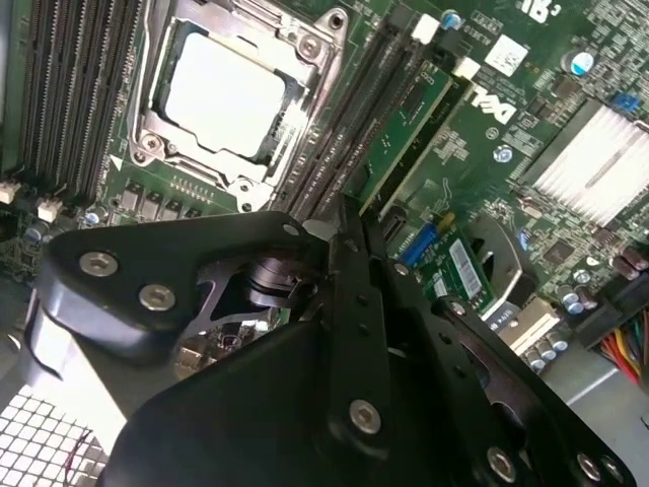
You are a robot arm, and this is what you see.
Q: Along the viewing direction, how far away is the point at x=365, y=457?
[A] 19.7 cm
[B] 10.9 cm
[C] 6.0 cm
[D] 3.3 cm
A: [C]
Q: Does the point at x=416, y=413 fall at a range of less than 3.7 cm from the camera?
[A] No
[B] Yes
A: [A]
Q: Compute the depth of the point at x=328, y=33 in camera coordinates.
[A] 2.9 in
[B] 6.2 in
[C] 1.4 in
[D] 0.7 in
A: [B]
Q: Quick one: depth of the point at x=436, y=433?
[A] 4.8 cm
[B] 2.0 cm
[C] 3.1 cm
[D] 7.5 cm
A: [D]
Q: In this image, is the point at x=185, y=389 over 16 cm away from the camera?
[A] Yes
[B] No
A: [B]
